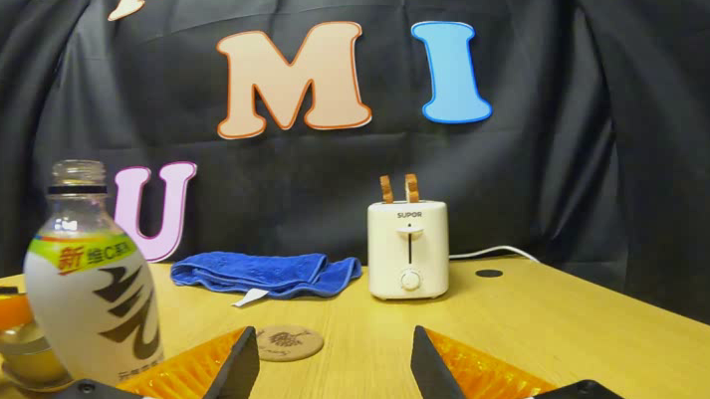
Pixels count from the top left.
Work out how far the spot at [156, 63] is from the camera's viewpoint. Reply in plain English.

Measured from the camera, the spot at [156, 63] is 72.9 cm away.

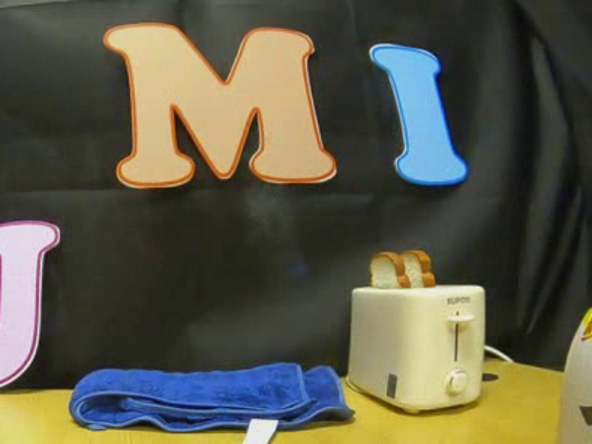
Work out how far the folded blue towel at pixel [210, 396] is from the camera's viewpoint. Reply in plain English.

Measured from the camera, the folded blue towel at pixel [210, 396] is 52.4 cm away.

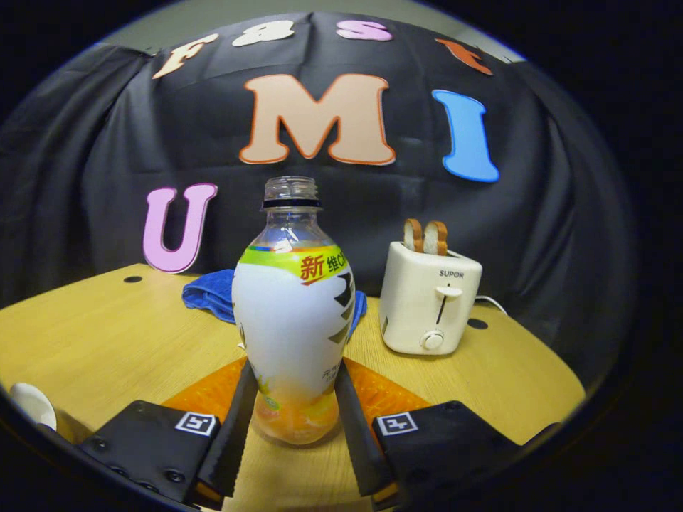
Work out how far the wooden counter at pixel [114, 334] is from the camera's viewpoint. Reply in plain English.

Measured from the camera, the wooden counter at pixel [114, 334] is 22.2 cm away.

